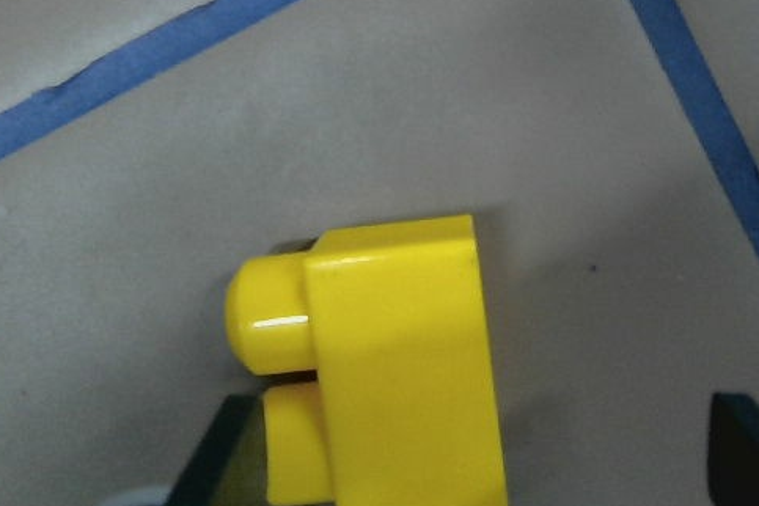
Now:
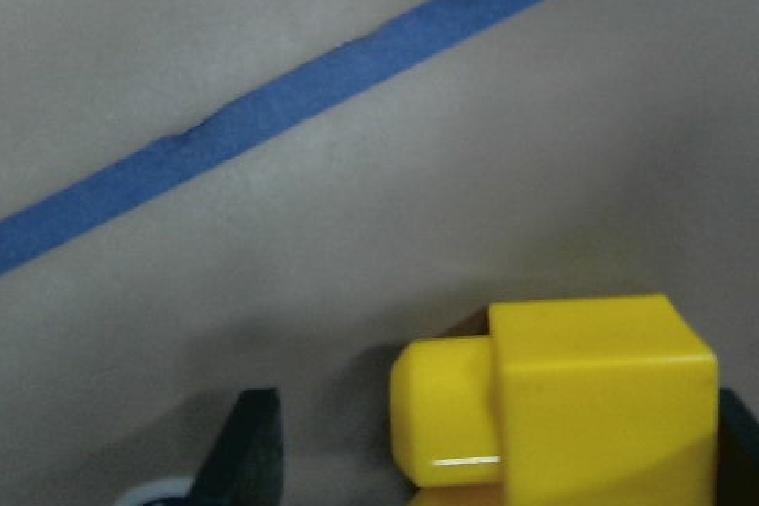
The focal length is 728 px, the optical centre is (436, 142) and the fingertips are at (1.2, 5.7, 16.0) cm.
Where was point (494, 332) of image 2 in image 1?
[314, 244]
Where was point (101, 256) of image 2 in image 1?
out of view
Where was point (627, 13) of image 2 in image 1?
out of view
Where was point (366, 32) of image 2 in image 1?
[207, 0]
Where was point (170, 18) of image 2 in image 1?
out of view
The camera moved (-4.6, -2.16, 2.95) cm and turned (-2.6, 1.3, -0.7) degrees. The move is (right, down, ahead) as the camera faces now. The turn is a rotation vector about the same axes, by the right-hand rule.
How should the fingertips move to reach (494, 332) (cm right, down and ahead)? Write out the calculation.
In image 1: (314, 244)
Lens distortion: small
With the camera's turn undone = (314, 244) rotated by (2.6, -1.3, 0.7) degrees = (297, 209)
Shift in x = 297 - 494 = -197 px
Pixels from centre = 297 - 436 = -139 px
Depth = (focal length * move right - pixels from centre * move ahead) / shift = (728 * (-4.6) - (-139) * 2.95) / (-197) = (-3348.8 - (-410.05)) / (-197) = -2938.75 / (-197) = 14.9 cm
Right of the camera = (x - centre x) * depth / focal length = (494 - 436) * 14.9 / 728 = 1.2 cm
Down from the camera = (y - centre y) * depth / focal length = (332 - 142) * 14.9 / 728 = 3.9 cm
Offset = (right, down, depth) - fingertips = (1.2, 3.9, 14.9) - (1.2, 5.7, 16.0) = (0.0, -1.8, -1.1) cm
Between the fingers? no
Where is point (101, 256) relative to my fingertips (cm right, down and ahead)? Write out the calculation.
In image 1: out of view, so can't triangulate
Depth by eye ~ 15.3 cm
Right of the camera = (x - centre x) * depth / focal length = (101 - 436) * 15.3 / 728 = -7.0 cm
Down from the camera = (y - centre y) * depth / focal length = (256 - 142) * 15.3 / 728 = 2.4 cm
Offset = (right, down, depth) - fingertips = (-7.0, 2.4, 15.3) - (1.2, 5.7, 16.0) = (-8.2, -3.3, -0.7) cm
Between the fingers? no
